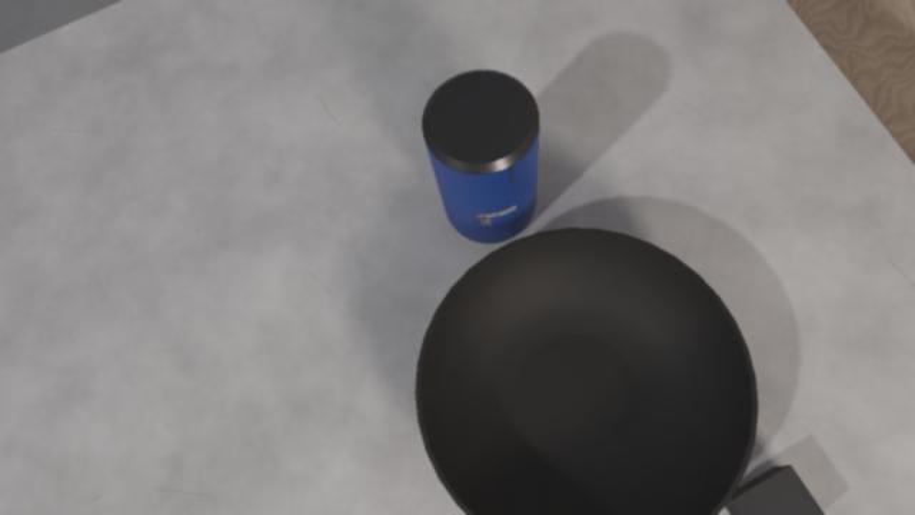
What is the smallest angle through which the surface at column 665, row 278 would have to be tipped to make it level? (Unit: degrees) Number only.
60
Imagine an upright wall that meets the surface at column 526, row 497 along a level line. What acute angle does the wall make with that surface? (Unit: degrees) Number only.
52
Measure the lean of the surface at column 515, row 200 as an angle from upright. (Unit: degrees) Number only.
0
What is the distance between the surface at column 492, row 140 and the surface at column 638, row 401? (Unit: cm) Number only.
19.4
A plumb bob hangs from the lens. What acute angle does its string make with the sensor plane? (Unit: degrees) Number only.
71
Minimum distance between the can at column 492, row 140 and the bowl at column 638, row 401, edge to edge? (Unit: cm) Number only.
1.8
